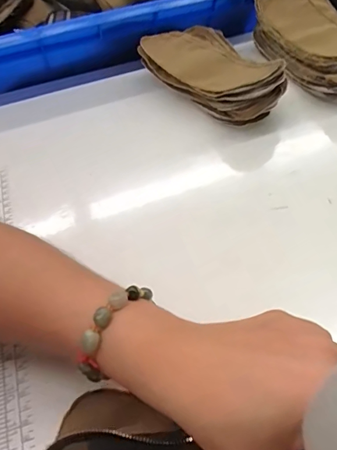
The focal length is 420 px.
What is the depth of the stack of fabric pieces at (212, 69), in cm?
51.1
